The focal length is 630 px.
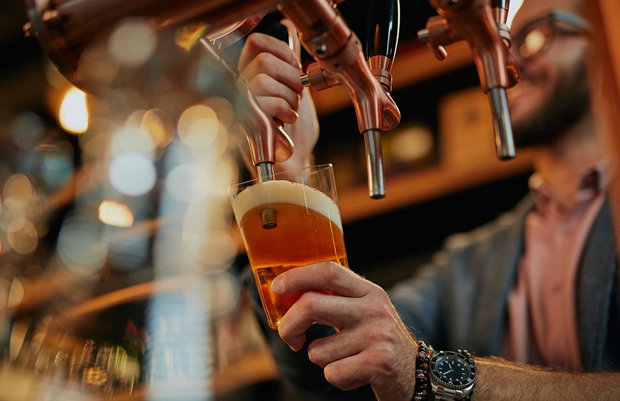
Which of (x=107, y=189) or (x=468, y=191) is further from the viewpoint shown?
(x=107, y=189)

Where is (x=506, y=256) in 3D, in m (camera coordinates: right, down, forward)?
(0.56, 0.16, 1.78)

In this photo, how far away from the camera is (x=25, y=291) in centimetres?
284

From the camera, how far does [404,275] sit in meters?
2.25

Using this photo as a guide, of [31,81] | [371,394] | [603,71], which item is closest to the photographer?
[371,394]

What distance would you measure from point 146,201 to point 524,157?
1.54 meters

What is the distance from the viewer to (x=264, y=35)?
798 millimetres

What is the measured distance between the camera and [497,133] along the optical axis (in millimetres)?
539

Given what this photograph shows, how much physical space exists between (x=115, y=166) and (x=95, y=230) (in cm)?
31

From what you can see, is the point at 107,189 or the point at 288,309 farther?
the point at 107,189

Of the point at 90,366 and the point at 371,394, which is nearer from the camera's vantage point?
the point at 90,366

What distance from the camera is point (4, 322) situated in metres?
2.46

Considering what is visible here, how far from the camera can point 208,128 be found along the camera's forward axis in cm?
279

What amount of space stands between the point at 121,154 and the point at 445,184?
1.59 m

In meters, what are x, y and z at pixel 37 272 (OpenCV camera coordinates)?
(-1.28, 0.34, 2.95)

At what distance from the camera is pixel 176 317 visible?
1.88 meters

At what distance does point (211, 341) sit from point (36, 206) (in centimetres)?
136

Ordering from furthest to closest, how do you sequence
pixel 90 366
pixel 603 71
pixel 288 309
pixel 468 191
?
pixel 468 191, pixel 603 71, pixel 90 366, pixel 288 309

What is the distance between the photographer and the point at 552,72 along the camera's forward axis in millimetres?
1837

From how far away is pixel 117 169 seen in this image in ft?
9.46

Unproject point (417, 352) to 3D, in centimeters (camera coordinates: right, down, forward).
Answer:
(14, 19, 81)

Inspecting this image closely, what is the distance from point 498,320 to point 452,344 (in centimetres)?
18

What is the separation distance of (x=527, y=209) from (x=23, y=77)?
2813 mm
